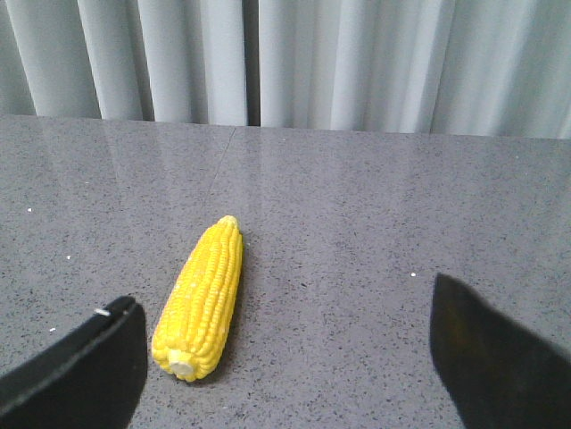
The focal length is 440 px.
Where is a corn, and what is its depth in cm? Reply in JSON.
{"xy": [191, 332], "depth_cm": 30.2}
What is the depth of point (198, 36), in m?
0.662
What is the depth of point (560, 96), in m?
0.656
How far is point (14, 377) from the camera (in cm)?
7.7
